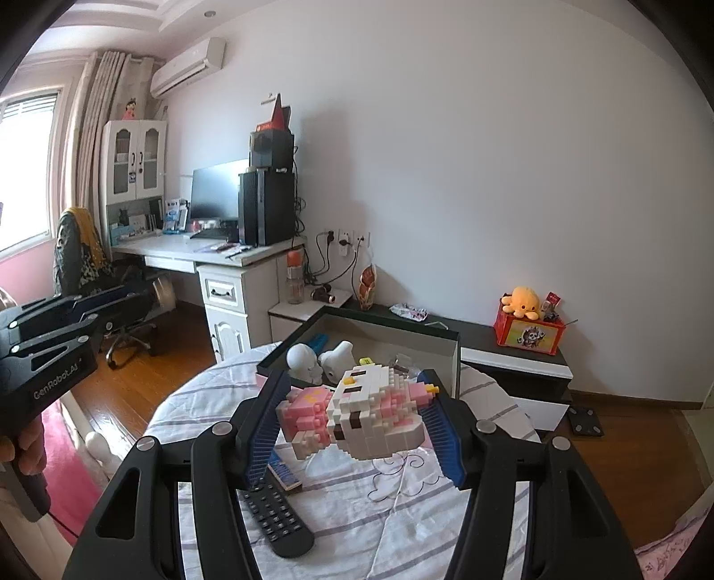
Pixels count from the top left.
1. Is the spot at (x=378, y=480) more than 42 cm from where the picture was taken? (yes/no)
No.
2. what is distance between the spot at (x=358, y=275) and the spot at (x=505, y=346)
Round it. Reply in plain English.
Best guess: 83 cm.
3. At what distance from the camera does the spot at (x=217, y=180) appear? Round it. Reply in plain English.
The spot at (x=217, y=180) sits about 138 cm away.
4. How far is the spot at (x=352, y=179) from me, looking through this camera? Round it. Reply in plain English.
130 cm or so.
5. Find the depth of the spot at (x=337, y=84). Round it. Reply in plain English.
I'd estimate 112 cm.
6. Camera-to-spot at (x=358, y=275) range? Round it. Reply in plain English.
I'd say 146 cm.
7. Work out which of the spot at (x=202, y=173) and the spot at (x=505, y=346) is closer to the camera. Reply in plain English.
The spot at (x=505, y=346).
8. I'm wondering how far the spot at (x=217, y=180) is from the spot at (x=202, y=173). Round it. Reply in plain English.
My estimate is 16 cm.
